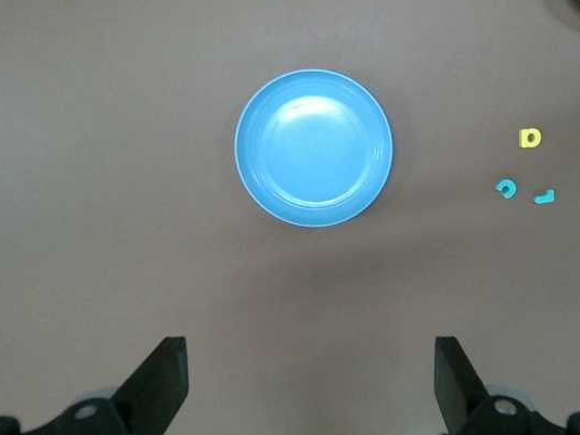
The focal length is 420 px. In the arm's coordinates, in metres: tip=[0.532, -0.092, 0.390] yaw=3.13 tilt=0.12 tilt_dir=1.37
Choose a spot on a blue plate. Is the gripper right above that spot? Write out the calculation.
Blue plate: pixel (314, 139)
Where the gripper would land: (337, 174)
Gap right in the image ≈ -0.028 m
Gap up in the image ≈ 0.045 m
Image right, in the arm's axes = (cos(yaw), sin(yaw)) = (cos(3.13), sin(3.13)) = (-1.000, 0.012)
Image up, in the arm's axes = (-sin(yaw), cos(yaw)) = (-0.012, -1.000)
Move = gap right · image right + gap up · image up = -0.028 · (-1.000, 0.012) + 0.045 · (-0.012, -1.000) = (0.027, -0.045) m
Target = tip + move = (0.532, -0.092) + (0.027, -0.045) = (0.559, -0.137) m
Distance to move = √(0.027² + (-0.045)²) = 0.052 m
Lined up (within 0.02 m)? 0.052 ≥ 0.02, so no
